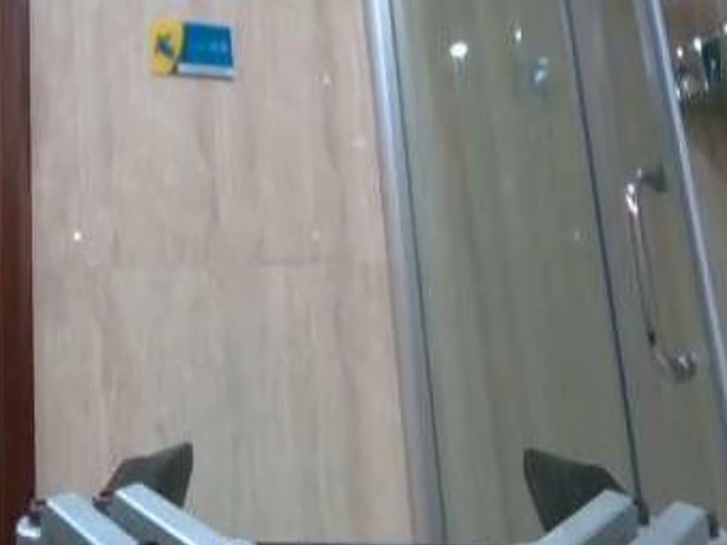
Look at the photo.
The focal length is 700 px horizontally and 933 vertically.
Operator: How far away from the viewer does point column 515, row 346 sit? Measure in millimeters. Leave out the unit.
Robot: 862
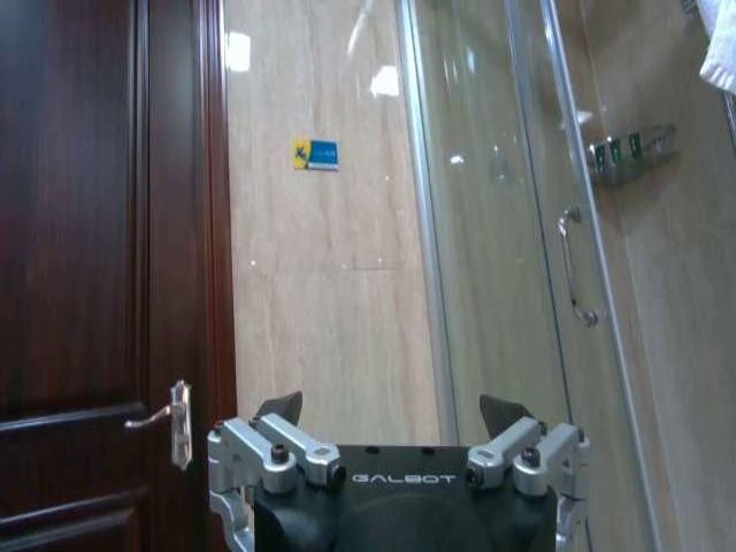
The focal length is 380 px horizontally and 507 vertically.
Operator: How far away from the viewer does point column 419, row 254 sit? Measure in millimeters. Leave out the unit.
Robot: 1033
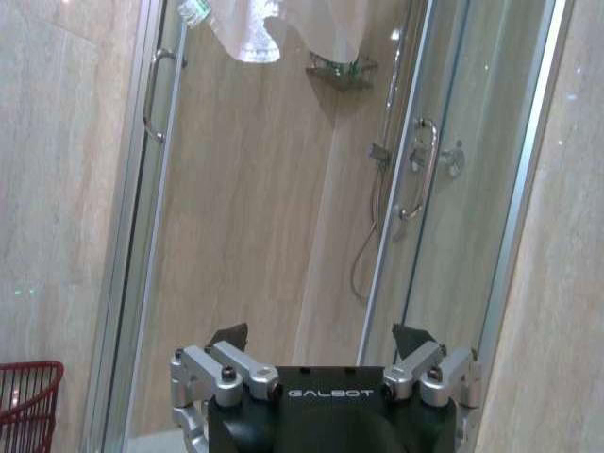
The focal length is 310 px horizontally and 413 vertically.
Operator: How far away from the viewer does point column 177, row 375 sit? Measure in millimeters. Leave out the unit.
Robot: 155
